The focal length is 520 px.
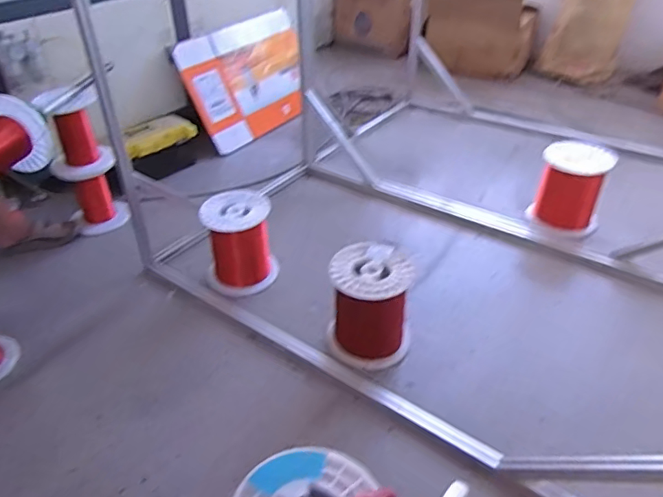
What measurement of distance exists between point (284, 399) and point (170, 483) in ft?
0.999

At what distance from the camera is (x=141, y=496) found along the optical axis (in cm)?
101.6

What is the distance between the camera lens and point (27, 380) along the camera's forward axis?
1234 mm

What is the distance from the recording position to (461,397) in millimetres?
1266

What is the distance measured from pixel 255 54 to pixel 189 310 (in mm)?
1414

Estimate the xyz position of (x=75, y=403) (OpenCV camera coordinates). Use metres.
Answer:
(-0.598, 0.364, 1.165)

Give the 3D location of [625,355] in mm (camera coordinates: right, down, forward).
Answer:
(737, 269, 1373)

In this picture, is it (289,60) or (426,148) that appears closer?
(426,148)

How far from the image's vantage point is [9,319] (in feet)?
4.659

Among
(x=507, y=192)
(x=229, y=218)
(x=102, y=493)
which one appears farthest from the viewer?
(x=507, y=192)

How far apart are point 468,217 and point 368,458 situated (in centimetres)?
95.2

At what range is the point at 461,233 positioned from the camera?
170.7 centimetres

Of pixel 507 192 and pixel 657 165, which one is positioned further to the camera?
pixel 657 165

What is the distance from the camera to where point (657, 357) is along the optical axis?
4.455 ft

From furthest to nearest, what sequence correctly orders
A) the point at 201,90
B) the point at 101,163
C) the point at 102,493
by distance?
1. the point at 201,90
2. the point at 101,163
3. the point at 102,493

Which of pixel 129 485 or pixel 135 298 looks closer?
pixel 129 485

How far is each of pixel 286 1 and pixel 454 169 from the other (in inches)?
44.84

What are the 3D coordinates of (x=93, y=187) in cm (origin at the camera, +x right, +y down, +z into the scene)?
(-86.1, -22.0, 181.2)

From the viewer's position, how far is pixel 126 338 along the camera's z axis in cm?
135.9

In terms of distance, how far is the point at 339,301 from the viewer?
126.2cm

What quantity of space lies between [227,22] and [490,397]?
1850mm

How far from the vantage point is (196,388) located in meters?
1.235

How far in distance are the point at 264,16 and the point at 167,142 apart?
0.845m
